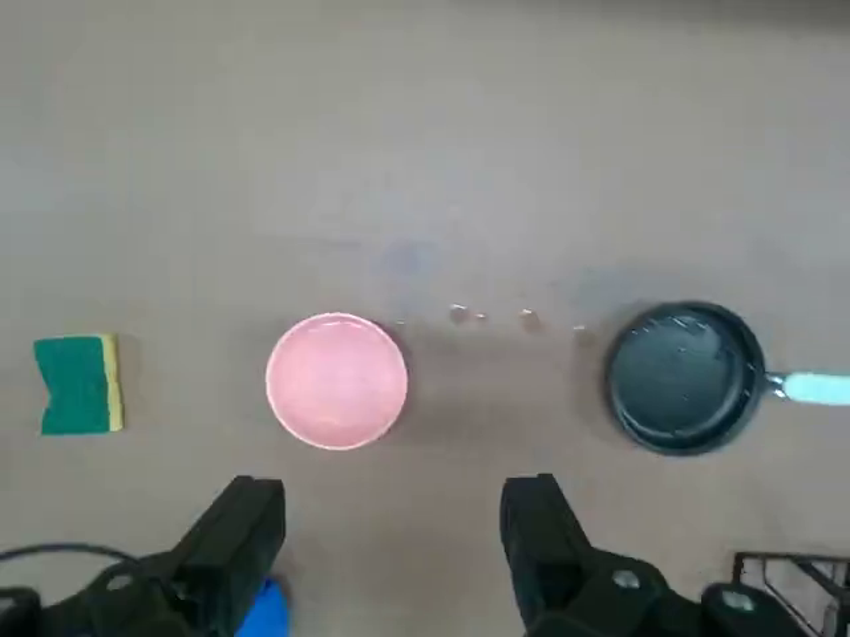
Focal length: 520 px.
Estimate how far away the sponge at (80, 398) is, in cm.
55.6
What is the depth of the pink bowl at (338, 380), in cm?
51.3
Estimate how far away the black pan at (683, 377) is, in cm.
56.6
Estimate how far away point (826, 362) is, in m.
0.554
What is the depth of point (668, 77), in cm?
51.7
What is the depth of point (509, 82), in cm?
51.6
